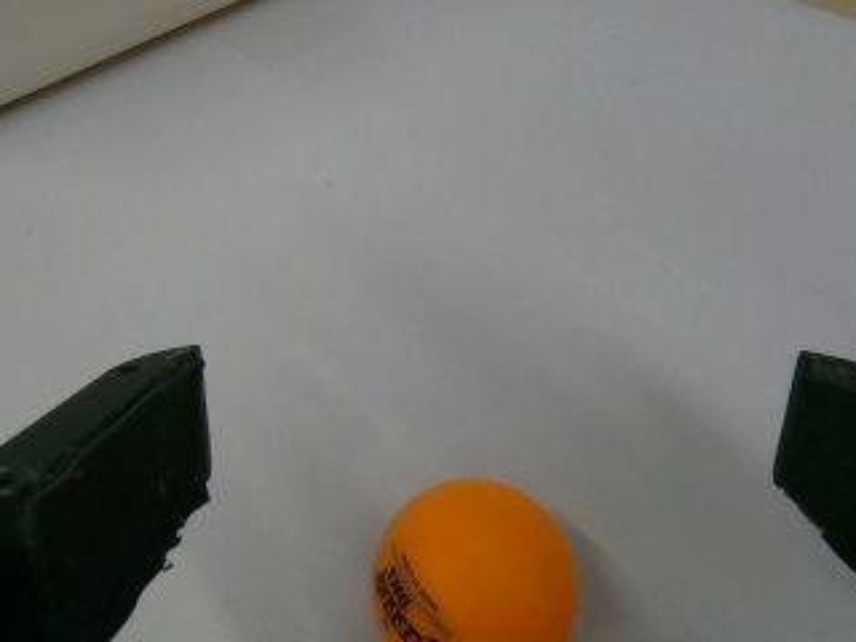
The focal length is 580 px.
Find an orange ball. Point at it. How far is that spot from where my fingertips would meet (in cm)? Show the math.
Where the fingertips would meet: pixel (478, 354), depth ≈ 11.2 cm
Orange ball: pixel (474, 565), depth ≈ 10.1 cm
Ahead = object depth - fingertip depth = 10.1 - 11.2 = -1.1 cm
Right of the fingertips ≈ -0.1 cm
Down from the fingertips ≈ 3.6 cm
Total distance = √(ahead² + right² + down²) = √((-1.1)² + (-0.1)² + 3.6²) = 3.8 cm
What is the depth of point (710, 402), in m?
0.156
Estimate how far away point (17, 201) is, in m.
0.209
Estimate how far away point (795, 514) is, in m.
0.138
